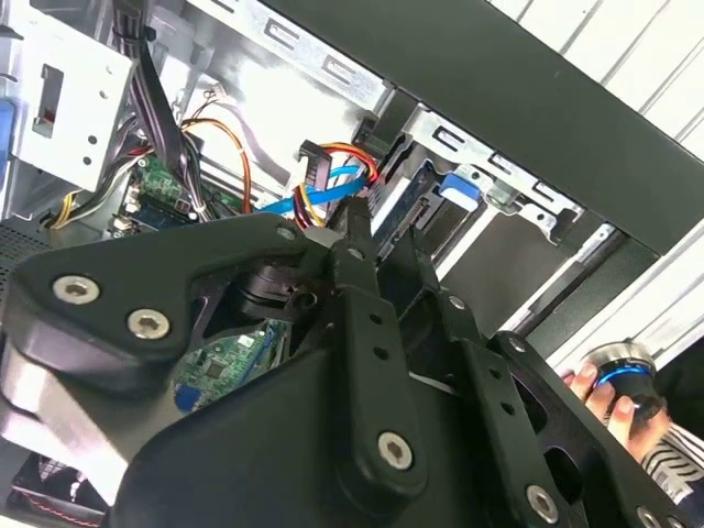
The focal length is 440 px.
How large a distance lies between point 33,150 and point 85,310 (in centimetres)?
15.4

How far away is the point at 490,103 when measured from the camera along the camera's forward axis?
5.91 inches

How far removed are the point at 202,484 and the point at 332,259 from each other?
67 millimetres

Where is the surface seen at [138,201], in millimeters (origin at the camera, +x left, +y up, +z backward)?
(162, 46, -333)

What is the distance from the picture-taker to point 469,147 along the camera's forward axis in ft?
0.535

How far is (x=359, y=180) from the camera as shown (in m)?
0.246

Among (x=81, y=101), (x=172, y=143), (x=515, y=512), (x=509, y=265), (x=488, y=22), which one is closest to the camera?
(x=515, y=512)

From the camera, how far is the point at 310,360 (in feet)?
0.267

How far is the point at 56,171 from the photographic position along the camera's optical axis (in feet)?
0.592

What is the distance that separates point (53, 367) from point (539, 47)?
15.6 centimetres

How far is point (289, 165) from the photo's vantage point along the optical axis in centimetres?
34.2

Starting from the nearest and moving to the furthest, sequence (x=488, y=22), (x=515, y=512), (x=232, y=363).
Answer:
(x=515, y=512)
(x=488, y=22)
(x=232, y=363)

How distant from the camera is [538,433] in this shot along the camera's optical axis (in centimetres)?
10.2

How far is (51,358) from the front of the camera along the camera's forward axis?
0.206 ft

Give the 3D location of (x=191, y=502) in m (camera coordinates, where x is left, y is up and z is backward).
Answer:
(0.019, -0.029, -0.052)

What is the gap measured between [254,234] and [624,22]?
32.4 cm

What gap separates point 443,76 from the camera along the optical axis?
147mm

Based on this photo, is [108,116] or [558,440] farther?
[108,116]

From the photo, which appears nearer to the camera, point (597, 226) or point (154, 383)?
point (154, 383)

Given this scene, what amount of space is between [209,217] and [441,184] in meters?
0.161

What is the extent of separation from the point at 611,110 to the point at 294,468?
0.512 feet

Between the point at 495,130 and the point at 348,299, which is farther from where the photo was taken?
the point at 495,130

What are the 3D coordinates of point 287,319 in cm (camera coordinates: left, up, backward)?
(1.6, -1.4, -11.0)
